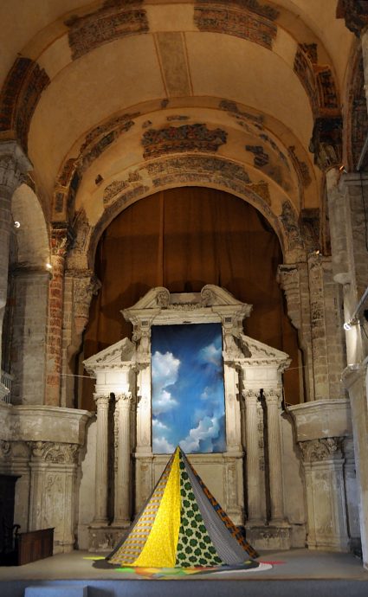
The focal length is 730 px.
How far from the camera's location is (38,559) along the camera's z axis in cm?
1145

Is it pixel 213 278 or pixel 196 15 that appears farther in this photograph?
pixel 213 278

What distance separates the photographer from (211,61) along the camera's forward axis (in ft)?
43.7

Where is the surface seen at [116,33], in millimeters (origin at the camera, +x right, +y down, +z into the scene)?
(-1152, -4525, 12391)

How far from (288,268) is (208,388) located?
296 cm

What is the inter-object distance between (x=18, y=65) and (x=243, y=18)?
3777 millimetres

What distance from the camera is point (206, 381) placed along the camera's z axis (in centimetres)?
1465

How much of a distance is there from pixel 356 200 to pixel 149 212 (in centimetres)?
706

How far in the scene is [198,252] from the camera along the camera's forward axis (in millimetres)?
15859

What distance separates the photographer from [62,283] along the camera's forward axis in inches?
580

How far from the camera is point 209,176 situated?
16203 millimetres

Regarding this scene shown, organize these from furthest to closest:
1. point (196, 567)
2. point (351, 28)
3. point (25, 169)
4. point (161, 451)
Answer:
point (161, 451)
point (25, 169)
point (196, 567)
point (351, 28)

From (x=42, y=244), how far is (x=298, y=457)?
6471mm

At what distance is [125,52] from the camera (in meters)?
13.0

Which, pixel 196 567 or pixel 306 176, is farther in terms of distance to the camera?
pixel 306 176

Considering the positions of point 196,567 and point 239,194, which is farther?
point 239,194

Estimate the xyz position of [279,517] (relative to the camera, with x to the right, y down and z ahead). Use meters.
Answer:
(1.77, 4.07, 13.48)

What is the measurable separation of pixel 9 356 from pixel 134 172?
502 centimetres

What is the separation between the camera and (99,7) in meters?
12.0

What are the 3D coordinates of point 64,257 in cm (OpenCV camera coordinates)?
(-241, -83, 1464)

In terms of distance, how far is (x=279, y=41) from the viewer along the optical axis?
38.8ft

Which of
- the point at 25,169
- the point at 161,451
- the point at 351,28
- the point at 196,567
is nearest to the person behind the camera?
the point at 351,28

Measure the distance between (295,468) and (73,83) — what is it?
8.36 metres
